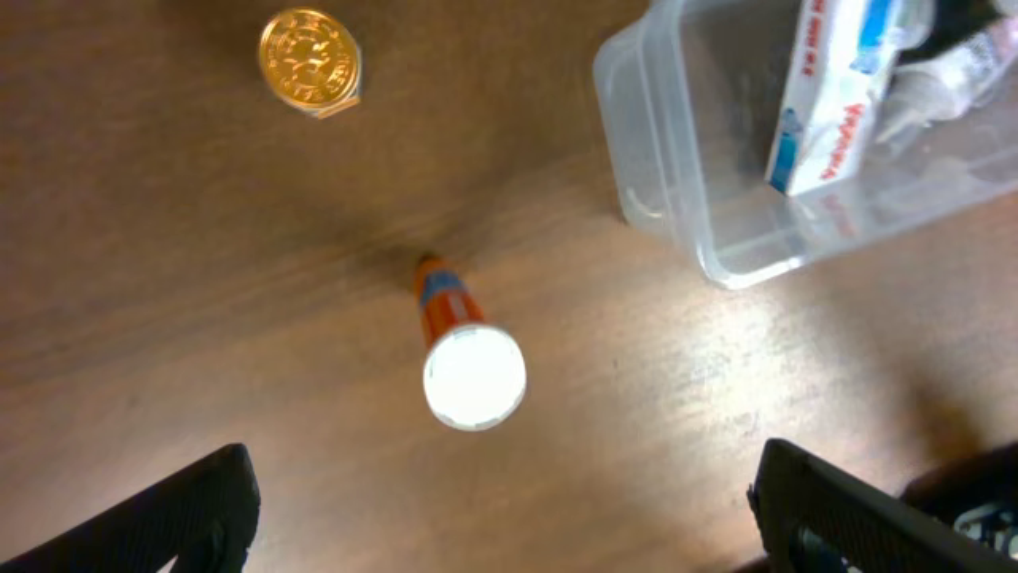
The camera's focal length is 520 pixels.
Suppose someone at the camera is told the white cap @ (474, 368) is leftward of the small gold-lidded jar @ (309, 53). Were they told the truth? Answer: no
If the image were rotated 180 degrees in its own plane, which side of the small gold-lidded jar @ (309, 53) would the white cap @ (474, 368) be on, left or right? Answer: left
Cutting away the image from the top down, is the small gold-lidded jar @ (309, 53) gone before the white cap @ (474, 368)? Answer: yes
